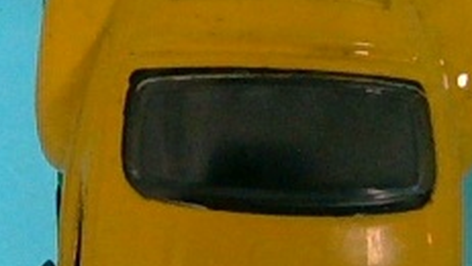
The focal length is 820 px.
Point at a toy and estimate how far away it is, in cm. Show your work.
Position in the image: (258, 207)
Edges: (60, 196), (460, 196)
Apparent size = 460 - 60 = 400 px
True size ≈ 3.5 cm
Depth = focal length × true size / apparent size = 820 × 3.5 / 400 = 7.2 cm
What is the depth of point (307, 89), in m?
0.067
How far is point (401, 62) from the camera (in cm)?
6.9
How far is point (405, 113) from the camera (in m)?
0.068
